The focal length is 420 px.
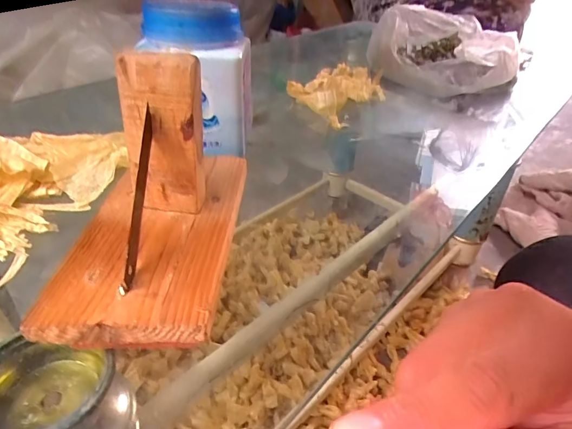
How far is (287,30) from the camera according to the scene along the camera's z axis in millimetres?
1758

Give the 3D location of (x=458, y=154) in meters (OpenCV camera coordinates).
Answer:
(0.261, -0.091, 0.630)

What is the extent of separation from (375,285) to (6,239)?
632 mm

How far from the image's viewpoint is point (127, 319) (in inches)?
7.99

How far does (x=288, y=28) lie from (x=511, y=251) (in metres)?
1.23

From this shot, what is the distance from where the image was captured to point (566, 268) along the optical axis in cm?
35.3

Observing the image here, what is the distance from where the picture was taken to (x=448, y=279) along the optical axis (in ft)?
2.94

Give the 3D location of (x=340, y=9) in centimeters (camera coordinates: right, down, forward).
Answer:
(24.0, -90.2, 183.3)

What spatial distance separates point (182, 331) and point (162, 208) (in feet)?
0.31

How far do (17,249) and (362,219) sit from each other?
3.050 ft

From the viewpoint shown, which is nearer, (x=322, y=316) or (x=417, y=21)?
(x=417, y=21)

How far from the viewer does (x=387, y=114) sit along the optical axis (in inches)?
22.70

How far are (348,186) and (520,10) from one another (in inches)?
34.21

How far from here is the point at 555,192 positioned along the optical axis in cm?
115.4

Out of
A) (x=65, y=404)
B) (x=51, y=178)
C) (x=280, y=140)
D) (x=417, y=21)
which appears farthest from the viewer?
(x=280, y=140)

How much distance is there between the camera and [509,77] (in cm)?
55.5

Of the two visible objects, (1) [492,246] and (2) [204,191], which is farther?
(1) [492,246]

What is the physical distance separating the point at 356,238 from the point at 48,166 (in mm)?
692

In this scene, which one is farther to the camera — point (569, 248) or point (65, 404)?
point (569, 248)

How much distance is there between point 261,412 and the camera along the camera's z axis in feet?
1.91

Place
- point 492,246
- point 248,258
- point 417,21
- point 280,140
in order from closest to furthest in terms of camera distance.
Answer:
point 417,21
point 248,258
point 280,140
point 492,246

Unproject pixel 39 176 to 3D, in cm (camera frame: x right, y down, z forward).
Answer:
(-20.4, -3.1, 34.4)

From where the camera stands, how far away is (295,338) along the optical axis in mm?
655
